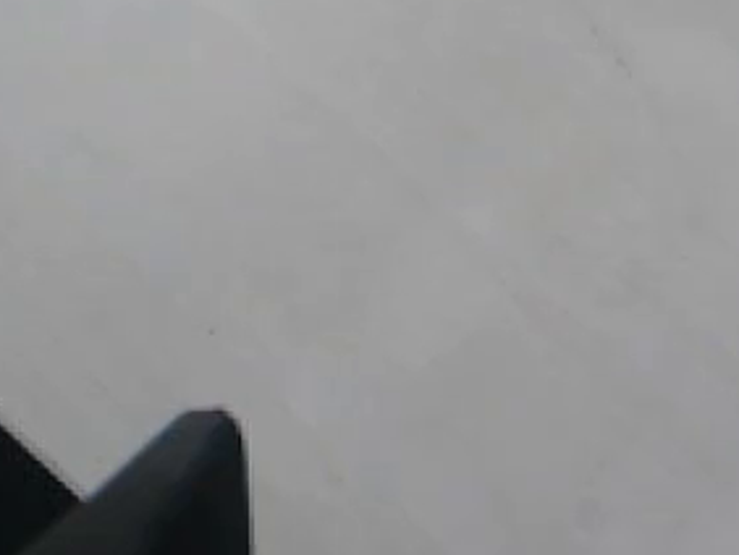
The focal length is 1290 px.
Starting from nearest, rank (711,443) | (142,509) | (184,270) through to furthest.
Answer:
(142,509)
(711,443)
(184,270)

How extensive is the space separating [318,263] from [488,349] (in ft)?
0.141

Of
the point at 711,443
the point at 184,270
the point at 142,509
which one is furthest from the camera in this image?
the point at 184,270

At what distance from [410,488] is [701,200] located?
0.297 ft

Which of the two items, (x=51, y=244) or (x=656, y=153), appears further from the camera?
(x=51, y=244)

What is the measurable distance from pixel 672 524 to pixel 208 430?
0.615 feet

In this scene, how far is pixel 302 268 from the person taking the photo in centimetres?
29.6

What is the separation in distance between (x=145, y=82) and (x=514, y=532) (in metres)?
0.132

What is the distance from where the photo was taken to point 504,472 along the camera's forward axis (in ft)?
0.940

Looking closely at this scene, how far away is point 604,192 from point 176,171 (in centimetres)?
9.8

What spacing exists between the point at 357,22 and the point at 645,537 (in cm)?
13.2

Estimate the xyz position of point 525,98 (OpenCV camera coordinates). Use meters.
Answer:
(0.035, -0.041, 0.290)

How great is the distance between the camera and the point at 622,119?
28.6 centimetres

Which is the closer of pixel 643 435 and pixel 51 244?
pixel 643 435

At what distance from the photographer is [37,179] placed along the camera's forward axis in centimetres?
30.7

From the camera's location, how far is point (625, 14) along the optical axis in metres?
0.287

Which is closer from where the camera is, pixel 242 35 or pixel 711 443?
pixel 711 443

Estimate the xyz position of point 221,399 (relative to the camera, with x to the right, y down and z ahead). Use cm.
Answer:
(-3.2, 2.7, 29.7)

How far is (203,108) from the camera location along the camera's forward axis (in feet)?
0.989

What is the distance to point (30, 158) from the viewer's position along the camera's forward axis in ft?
1.008

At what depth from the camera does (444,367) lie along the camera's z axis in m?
0.290

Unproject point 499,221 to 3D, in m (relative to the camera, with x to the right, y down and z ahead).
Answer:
(0.029, -0.013, 0.289)

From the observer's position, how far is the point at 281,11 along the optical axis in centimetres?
30.0
